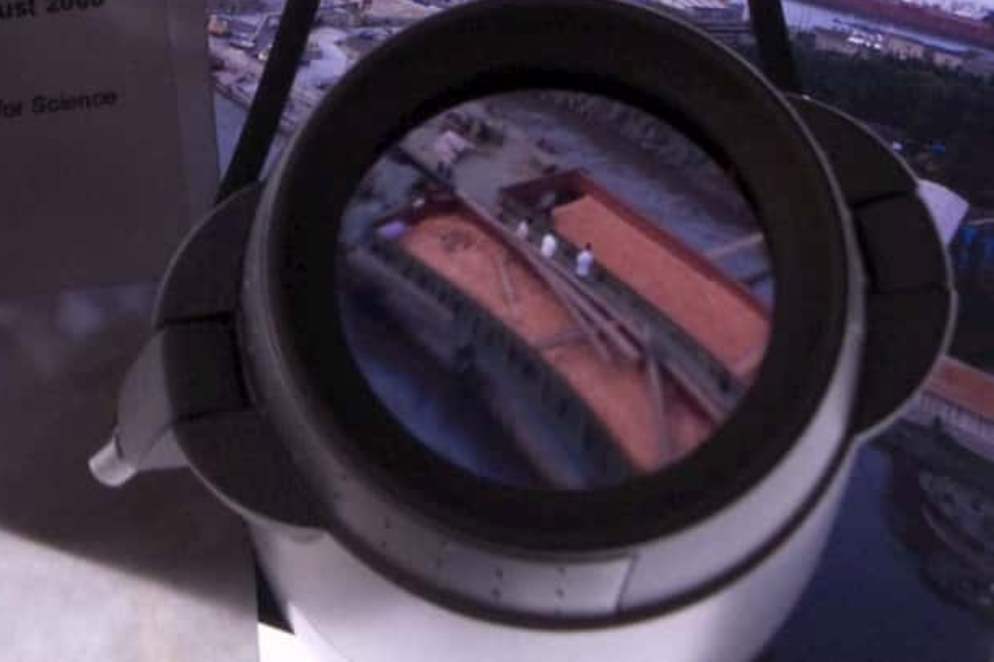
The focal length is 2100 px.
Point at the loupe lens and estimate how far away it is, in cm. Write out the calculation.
Pixel: (555, 288)
Edges: (340, 230), (767, 344)
Apparent size = √((767 − 340)² + (344 − 230)²) = 442 px
Actual size ≈ 3.2 cm
Depth = focal length × actual size ÷ apparent size = 2100 × 3.2 ÷ 442 = 15.2 cm
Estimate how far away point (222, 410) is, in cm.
14.6
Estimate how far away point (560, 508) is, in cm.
13.9
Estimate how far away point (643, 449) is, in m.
0.144
